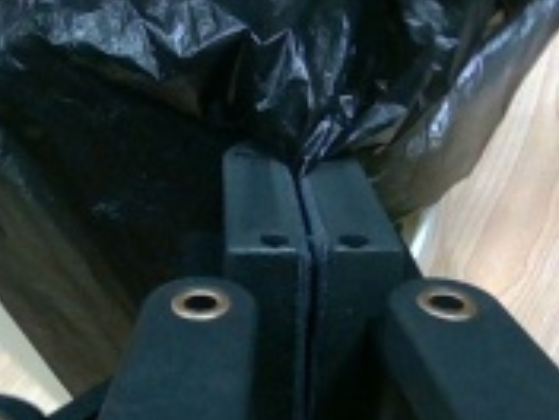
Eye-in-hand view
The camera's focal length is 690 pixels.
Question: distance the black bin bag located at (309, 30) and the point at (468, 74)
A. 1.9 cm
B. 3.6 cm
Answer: B.

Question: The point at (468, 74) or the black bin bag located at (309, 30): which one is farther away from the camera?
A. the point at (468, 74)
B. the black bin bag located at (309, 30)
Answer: A.

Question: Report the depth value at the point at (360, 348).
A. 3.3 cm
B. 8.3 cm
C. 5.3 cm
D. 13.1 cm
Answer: B.

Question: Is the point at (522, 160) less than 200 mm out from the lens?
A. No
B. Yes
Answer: A.

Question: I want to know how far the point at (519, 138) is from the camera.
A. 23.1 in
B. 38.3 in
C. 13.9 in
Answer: C.

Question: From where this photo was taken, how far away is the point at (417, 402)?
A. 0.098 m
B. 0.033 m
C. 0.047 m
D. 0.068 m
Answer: D.

